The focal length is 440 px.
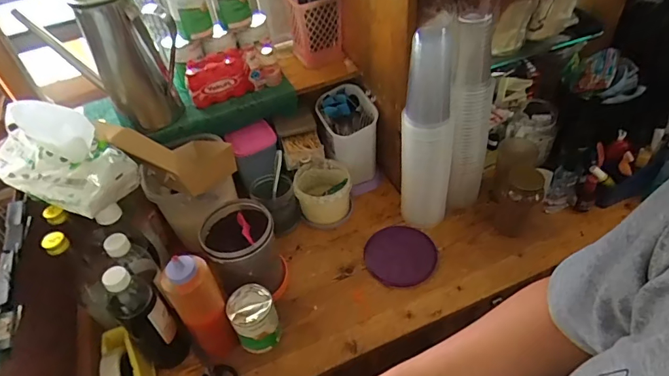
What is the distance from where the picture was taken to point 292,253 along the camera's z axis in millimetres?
906

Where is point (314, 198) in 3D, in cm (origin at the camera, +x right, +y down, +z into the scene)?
(-4.0, 2.1, 87.8)

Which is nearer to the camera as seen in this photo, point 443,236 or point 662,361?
point 662,361

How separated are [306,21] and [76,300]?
2.185ft

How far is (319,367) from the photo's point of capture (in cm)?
73.3

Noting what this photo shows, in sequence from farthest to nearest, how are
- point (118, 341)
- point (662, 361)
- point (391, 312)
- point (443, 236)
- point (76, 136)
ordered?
1. point (443, 236)
2. point (391, 312)
3. point (118, 341)
4. point (76, 136)
5. point (662, 361)

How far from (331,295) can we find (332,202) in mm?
183

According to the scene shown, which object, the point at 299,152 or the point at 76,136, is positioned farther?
the point at 299,152

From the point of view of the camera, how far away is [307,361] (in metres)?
0.742

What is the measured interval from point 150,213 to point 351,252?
0.395 metres

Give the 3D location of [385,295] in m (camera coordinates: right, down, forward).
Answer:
(0.094, 0.197, 0.810)

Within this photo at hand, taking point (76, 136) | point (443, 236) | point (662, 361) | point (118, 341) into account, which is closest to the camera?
point (662, 361)

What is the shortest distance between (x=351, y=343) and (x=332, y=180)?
35.3cm

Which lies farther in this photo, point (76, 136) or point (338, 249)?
point (338, 249)

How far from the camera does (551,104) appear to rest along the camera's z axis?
917mm

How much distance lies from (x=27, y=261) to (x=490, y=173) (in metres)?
0.889

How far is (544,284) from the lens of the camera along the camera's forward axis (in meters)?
0.479

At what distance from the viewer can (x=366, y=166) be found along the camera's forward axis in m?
0.957

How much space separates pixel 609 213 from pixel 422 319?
17.53 inches

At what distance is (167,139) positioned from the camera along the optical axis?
878 millimetres

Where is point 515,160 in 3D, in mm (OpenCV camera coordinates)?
(381, -59, 934)

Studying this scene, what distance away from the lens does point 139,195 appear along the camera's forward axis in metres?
0.822

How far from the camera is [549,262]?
828 millimetres
